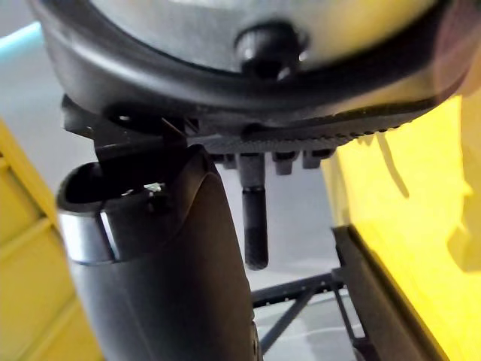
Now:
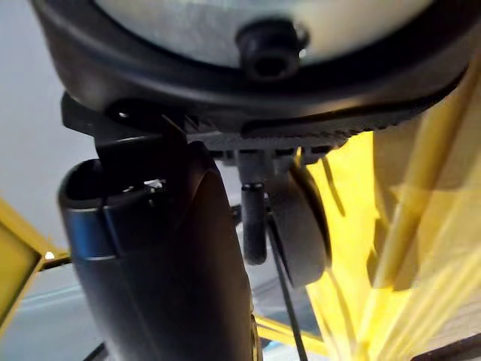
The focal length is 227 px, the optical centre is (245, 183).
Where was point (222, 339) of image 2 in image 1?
on the gripper
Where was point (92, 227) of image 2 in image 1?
on the gripper
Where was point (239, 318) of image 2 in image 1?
on the gripper
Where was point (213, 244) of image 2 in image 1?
on the gripper
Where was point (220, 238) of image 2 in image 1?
on the gripper
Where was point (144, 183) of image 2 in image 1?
on the gripper
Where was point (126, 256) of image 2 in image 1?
on the gripper
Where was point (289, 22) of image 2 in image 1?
on the gripper
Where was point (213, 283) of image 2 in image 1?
on the gripper
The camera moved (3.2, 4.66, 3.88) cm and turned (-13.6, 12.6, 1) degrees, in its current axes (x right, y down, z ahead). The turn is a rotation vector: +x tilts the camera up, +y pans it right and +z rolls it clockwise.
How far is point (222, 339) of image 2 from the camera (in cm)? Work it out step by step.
Match in image 1: it moves with the camera, so can't triangulate
Depth ≈ 7.3 cm
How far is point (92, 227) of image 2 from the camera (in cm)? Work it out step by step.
Match in image 1: it moves with the camera, so can't triangulate
Depth ≈ 5.0 cm
